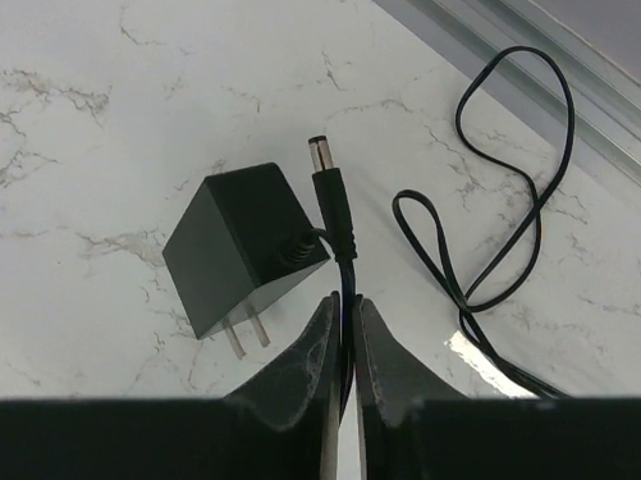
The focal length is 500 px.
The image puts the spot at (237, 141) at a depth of 0.24 metres.
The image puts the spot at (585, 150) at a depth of 0.23 metres.
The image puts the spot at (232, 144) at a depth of 0.25 metres.
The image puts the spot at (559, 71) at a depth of 0.23 metres.
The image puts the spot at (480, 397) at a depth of 0.08 metres.
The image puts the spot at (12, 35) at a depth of 0.27 metres.
